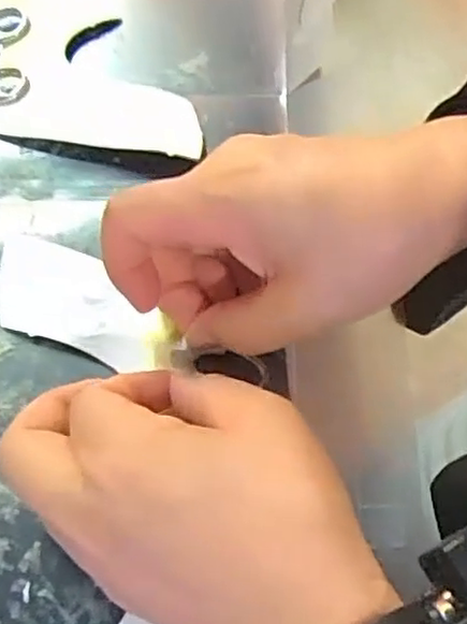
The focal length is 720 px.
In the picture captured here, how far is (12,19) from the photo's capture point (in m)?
0.339

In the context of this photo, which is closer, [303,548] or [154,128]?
[303,548]

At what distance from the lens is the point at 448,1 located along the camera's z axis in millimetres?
1331

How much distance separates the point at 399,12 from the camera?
4.392ft

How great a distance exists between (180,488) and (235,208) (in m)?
0.084

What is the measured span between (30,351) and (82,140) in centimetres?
9.2

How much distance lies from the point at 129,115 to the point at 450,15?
3.985ft

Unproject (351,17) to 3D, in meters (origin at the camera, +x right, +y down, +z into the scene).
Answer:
(0.219, -0.545, 1.328)

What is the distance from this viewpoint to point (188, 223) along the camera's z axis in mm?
225

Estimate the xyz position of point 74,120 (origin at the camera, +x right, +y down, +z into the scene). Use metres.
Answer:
(-0.067, -0.081, 0.309)

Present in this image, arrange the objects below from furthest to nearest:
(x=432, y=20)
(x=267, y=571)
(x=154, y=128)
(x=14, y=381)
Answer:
(x=432, y=20)
(x=154, y=128)
(x=14, y=381)
(x=267, y=571)

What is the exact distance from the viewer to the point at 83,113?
1.019 ft

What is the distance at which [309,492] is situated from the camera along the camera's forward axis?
19.6 cm

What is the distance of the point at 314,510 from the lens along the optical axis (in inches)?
7.59

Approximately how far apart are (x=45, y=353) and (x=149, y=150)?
3.67 inches

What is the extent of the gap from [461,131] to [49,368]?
0.558 feet

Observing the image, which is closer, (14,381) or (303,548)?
(303,548)

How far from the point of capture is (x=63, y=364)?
276mm

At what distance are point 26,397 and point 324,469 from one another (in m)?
0.124

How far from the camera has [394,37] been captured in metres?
1.342

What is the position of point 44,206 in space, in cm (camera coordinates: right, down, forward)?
(-7.8, -4.4, 30.2)

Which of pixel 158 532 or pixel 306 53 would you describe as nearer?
pixel 158 532

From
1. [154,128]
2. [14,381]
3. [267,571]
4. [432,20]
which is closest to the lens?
[267,571]
